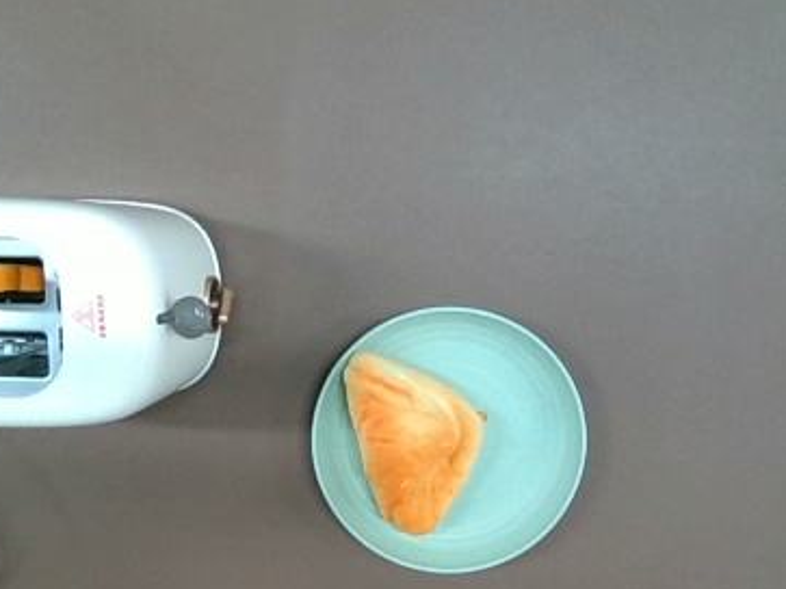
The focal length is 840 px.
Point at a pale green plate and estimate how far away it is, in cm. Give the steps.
Location: (520, 490)
Endpoints: (312, 440), (585, 440)
Size in the image = 585 − 312 = 273 px
True size ≈ 20.2 cm
Distance = focal length × true size ÷ size in the image = 840 × 20.2 ÷ 273 = 62.2 cm
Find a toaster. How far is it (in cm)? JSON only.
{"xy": [115, 312], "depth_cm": 46.6}
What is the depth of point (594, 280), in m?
0.610
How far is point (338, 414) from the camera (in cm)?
62.3
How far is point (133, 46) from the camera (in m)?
0.596
